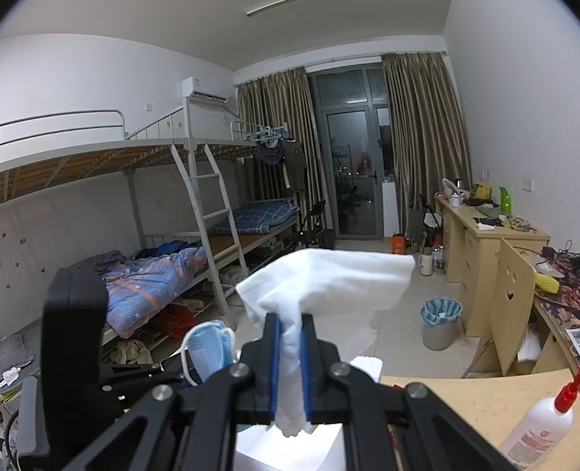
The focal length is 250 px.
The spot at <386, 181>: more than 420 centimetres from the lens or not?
no
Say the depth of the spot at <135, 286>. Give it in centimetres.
124 centimetres
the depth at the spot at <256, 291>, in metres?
0.13 metres
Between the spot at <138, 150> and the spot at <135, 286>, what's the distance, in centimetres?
94 centimetres
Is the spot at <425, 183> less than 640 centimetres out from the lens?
yes
